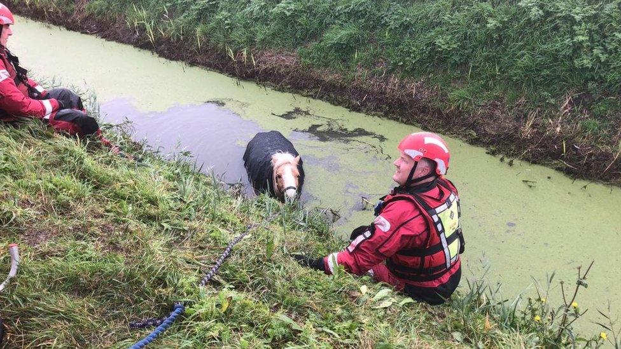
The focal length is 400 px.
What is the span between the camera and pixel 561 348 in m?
2.41

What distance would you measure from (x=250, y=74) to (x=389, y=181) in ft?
11.7

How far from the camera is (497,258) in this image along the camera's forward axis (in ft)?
12.6

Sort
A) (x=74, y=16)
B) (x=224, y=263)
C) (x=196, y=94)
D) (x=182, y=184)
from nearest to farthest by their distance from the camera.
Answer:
(x=224, y=263), (x=182, y=184), (x=196, y=94), (x=74, y=16)

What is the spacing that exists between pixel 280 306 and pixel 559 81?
515 centimetres

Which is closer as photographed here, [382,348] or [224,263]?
[382,348]

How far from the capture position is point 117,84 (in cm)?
675

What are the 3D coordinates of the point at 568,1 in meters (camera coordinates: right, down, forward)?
(3.61, -2.42, 5.56)

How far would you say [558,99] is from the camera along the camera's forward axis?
538 centimetres

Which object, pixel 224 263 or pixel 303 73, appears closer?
pixel 224 263

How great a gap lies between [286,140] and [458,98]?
265 centimetres

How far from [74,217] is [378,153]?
12.1 feet

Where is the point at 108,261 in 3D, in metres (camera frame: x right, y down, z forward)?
(-1.15, 0.50, 2.27)

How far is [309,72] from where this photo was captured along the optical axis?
6.77 metres

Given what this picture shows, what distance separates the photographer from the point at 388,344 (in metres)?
2.00

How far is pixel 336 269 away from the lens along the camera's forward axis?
2.71 meters

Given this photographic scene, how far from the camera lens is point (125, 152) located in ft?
14.7

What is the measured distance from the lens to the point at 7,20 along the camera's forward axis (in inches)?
148

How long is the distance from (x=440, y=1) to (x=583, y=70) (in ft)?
7.66

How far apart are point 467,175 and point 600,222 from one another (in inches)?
56.2

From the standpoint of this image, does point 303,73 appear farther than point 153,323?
Yes

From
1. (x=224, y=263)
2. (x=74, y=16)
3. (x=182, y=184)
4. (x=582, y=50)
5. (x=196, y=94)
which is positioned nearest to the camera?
(x=224, y=263)

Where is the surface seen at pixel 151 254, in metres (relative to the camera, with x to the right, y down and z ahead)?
(-0.95, 0.48, 2.37)
